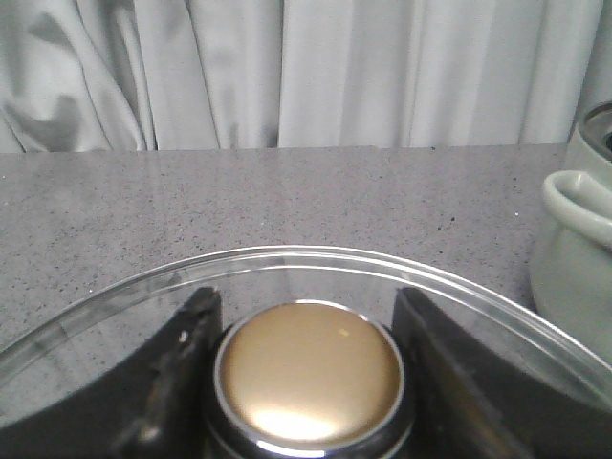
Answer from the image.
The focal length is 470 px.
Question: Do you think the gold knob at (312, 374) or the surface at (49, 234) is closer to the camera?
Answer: gold knob at (312, 374)

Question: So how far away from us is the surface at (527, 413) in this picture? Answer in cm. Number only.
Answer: 6.1

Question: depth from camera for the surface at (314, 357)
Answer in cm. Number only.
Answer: 9.3

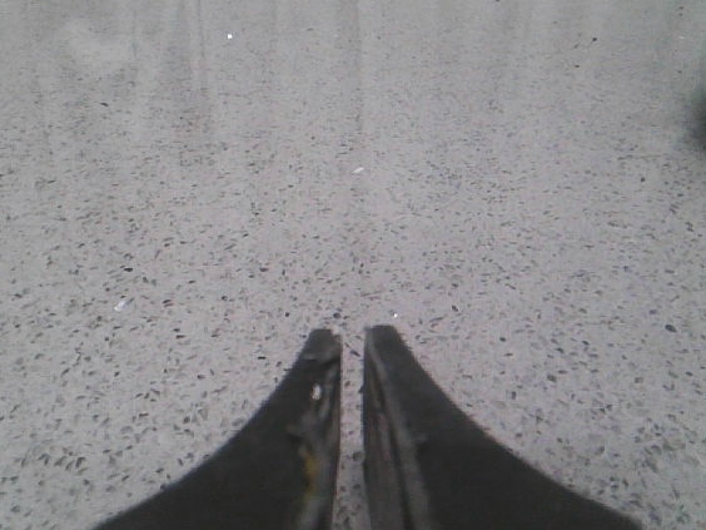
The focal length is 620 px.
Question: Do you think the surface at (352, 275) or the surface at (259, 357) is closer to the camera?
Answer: surface at (259, 357)

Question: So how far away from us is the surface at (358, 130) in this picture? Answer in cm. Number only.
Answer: 30.4

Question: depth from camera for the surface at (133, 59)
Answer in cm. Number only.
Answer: 37.8

